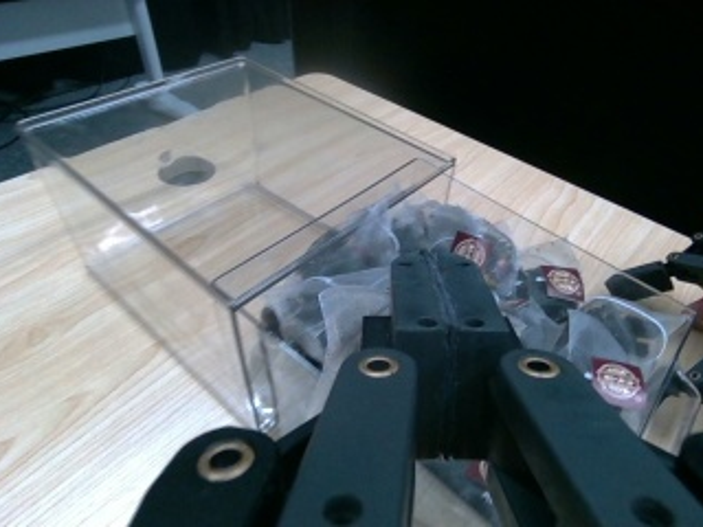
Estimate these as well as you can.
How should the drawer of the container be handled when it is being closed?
It should be pushed in slowly and evenly, with care taken that none of the contents become caught.
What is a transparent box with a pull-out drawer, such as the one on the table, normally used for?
Storing small items
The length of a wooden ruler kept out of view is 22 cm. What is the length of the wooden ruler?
The wooden ruler is 22 cm long.
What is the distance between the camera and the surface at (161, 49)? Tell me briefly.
It's about 192.4 cm away.
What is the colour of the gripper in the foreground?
The gripper is black.
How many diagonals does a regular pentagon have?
A regular pentagon has five diagonals.
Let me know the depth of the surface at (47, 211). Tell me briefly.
Roughly 38.8 cm.
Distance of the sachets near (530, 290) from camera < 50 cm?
yes
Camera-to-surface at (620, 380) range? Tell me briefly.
Somewhere near 17.9 cm.
